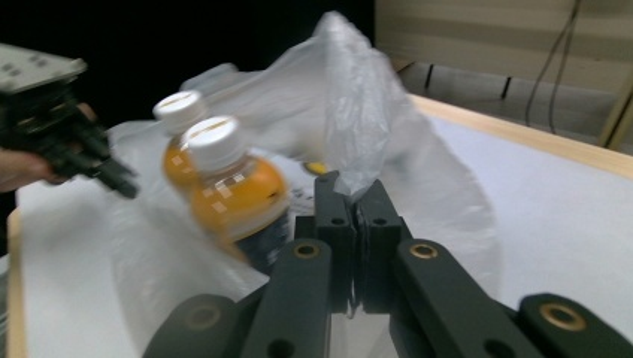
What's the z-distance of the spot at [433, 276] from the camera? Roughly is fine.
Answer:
61mm
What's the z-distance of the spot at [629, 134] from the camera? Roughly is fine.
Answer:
1247mm
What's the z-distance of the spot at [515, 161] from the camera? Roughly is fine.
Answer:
352mm
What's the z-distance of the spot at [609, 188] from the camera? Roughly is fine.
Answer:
304mm
